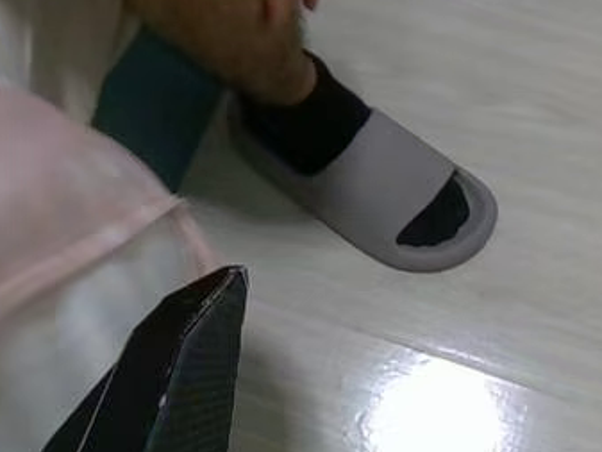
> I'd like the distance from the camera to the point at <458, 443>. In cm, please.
54.8 centimeters.
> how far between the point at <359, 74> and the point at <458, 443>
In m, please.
0.362 meters.
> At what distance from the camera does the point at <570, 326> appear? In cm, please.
57.2 centimeters.
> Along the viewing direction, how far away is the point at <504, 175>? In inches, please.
25.1 inches.
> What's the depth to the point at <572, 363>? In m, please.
0.560 meters.
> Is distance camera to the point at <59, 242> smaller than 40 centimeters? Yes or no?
Yes.
